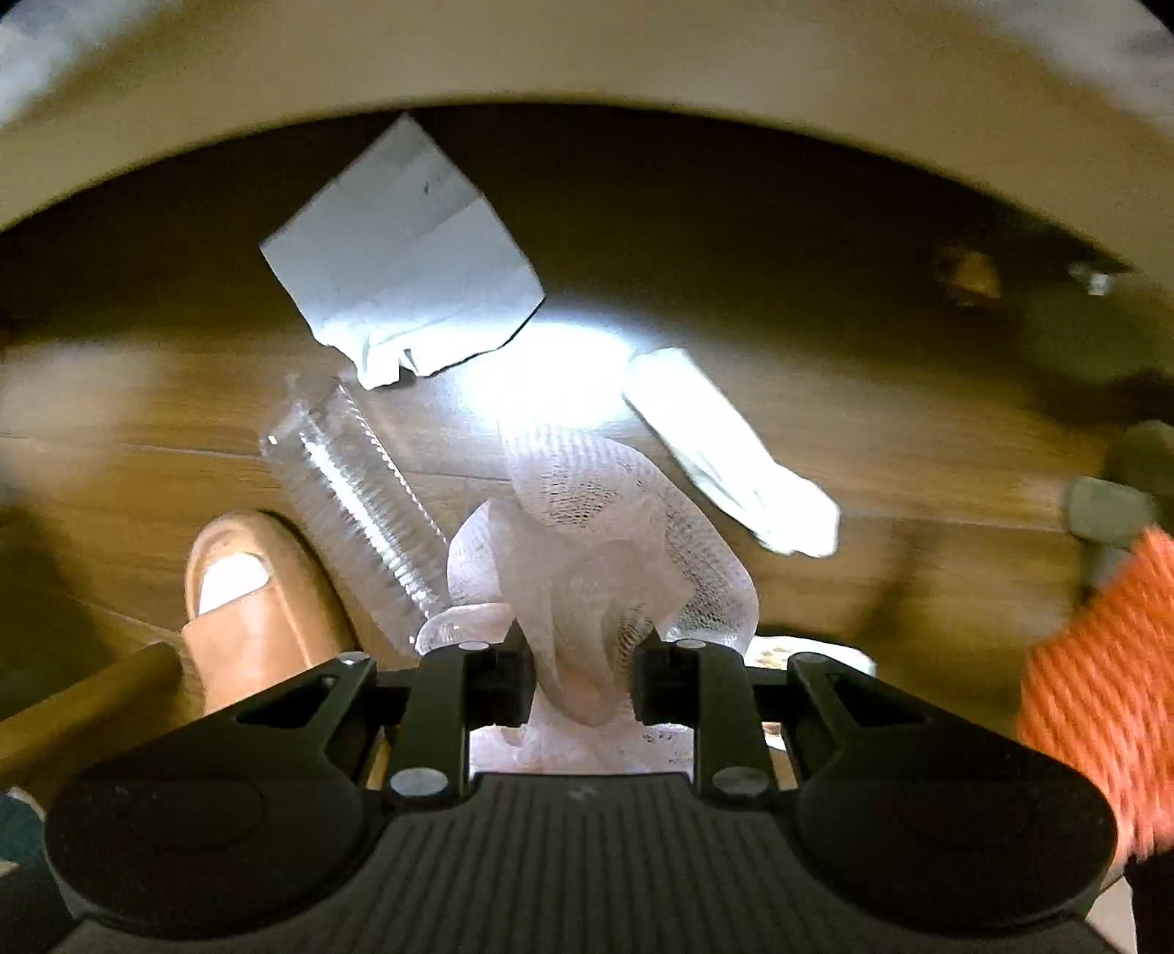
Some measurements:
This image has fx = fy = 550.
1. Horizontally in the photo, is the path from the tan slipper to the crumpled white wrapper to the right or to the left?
right
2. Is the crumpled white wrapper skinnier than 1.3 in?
no
